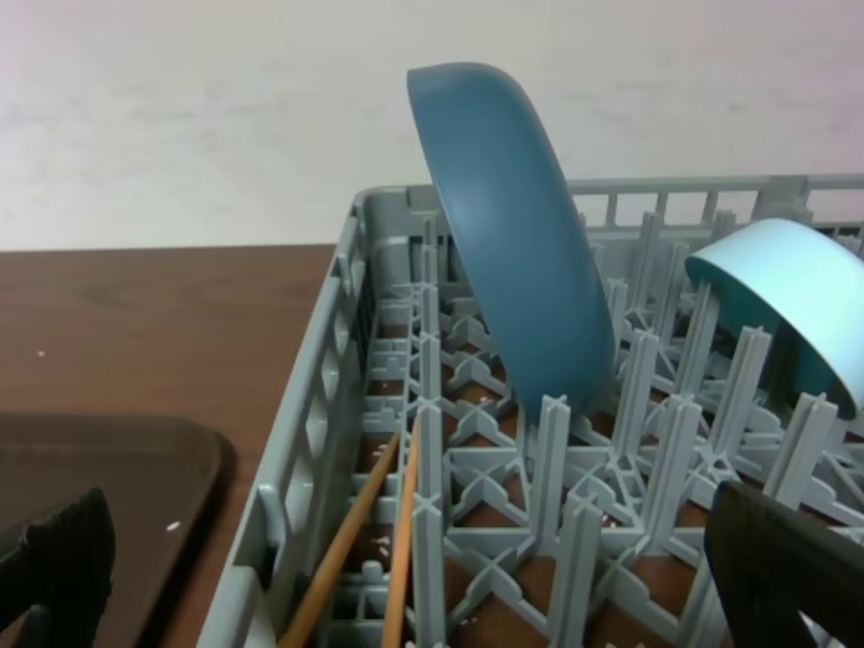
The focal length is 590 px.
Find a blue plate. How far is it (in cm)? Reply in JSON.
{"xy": [497, 177], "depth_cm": 22.7}
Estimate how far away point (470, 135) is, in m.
0.230
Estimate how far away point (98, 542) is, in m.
0.092
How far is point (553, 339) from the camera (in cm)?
23.6
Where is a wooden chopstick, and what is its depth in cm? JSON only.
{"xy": [398, 620], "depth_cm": 23.4}
